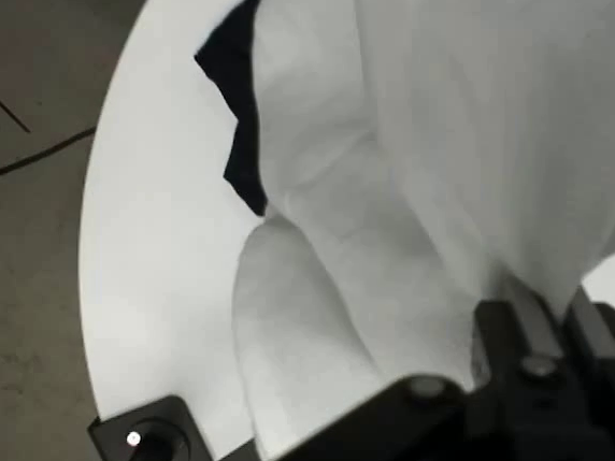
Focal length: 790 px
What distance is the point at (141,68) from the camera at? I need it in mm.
650
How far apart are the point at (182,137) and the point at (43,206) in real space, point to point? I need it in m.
0.98
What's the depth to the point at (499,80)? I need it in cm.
18
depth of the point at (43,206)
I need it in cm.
155
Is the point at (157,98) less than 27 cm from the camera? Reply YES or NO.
NO.
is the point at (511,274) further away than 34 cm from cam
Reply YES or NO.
NO.
